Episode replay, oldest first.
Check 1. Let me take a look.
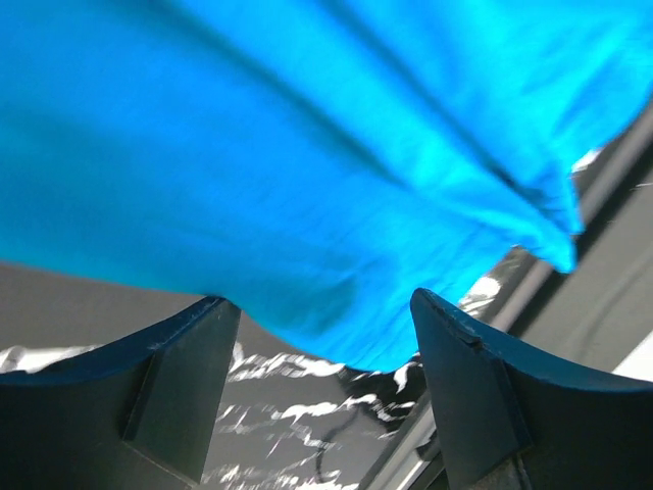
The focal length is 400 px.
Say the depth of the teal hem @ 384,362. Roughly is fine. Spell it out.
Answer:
Twenty centimetres.
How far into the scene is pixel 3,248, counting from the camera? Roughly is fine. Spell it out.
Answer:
Eleven centimetres.
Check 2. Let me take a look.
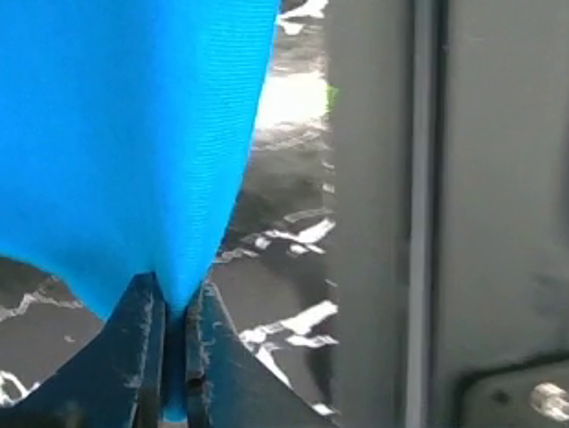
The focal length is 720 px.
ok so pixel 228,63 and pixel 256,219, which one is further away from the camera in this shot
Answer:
Pixel 256,219.
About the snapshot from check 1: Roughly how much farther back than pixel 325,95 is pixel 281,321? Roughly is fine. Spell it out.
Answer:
Four centimetres.
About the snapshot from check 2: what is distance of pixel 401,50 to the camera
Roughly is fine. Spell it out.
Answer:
Twenty-four centimetres.
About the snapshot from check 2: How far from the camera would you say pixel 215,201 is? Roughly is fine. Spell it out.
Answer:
Thirteen centimetres.
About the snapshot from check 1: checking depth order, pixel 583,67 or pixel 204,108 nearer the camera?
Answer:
Pixel 204,108.
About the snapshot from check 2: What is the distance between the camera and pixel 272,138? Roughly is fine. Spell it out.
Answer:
Twenty-four centimetres.
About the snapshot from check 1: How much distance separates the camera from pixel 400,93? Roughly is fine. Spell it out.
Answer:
Twelve centimetres.
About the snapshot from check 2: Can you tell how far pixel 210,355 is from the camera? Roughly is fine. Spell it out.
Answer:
Ten centimetres.
